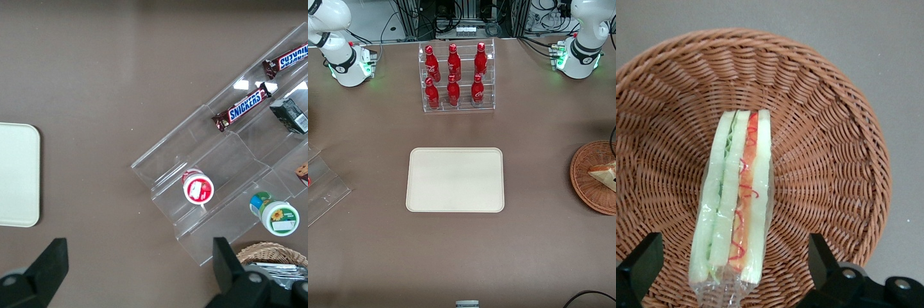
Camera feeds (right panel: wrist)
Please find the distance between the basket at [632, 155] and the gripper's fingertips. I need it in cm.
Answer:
Around 16.3 cm
